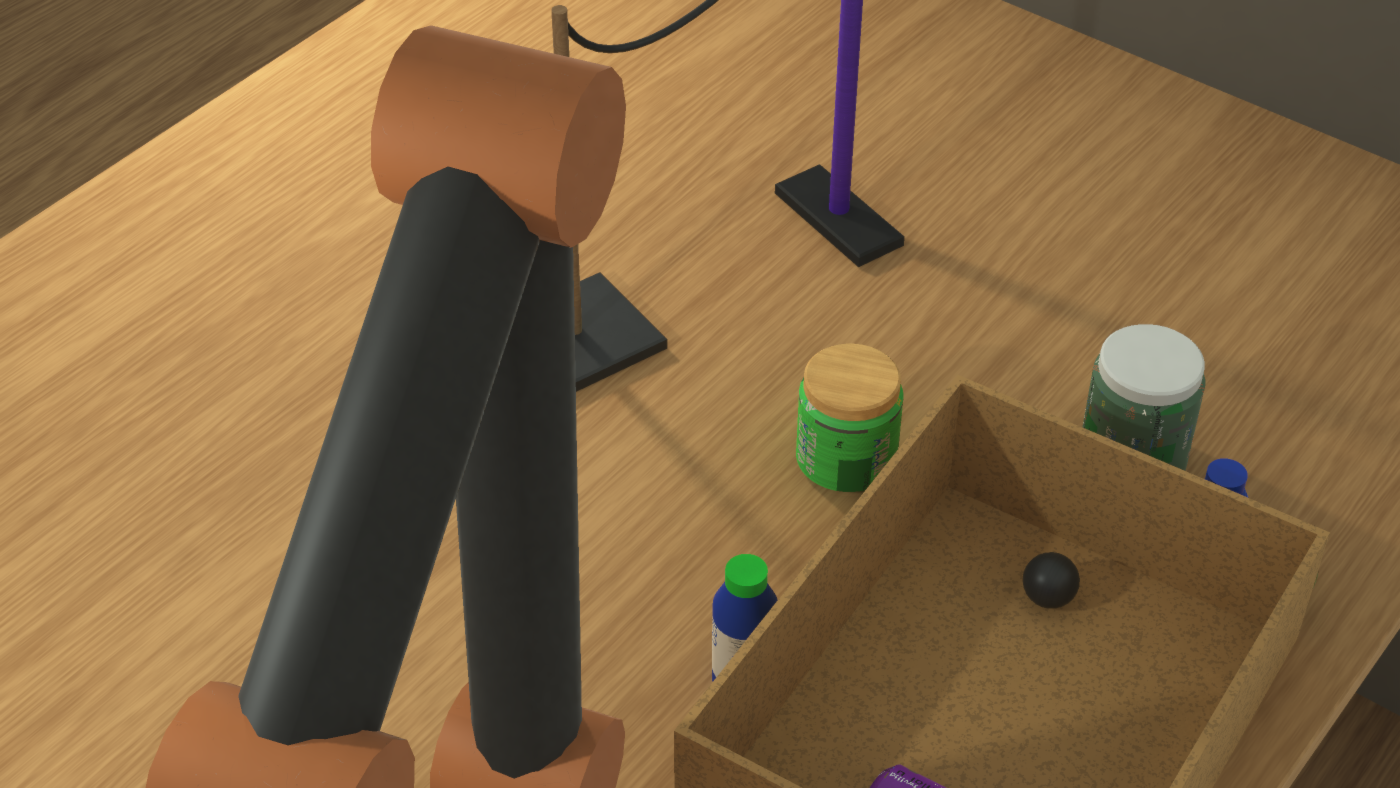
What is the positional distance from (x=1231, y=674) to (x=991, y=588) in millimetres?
189

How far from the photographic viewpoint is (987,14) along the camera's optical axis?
2230 mm

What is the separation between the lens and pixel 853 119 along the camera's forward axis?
191.0 cm

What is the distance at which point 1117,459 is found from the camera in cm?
163.3

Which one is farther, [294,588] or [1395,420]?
[1395,420]

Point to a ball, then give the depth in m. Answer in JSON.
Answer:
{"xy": [1051, 580], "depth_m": 1.640}

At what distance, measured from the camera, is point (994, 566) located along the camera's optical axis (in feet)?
5.574

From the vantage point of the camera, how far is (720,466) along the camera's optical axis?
177.8 cm

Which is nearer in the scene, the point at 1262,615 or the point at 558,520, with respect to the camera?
the point at 558,520

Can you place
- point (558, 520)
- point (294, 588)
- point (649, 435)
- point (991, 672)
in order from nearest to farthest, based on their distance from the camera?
point (294, 588) < point (558, 520) < point (991, 672) < point (649, 435)

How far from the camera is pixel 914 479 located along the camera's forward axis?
5.473 ft

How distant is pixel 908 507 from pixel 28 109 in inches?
80.14

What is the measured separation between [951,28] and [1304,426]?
24.17 inches

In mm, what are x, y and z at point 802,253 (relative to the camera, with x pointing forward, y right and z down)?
(1966, 92, -126)

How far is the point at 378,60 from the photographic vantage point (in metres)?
2.170

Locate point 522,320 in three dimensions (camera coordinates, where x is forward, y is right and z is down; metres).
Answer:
(1.091, -0.088, -0.037)

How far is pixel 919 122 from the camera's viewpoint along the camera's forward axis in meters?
2.102

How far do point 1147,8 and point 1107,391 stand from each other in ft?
1.930
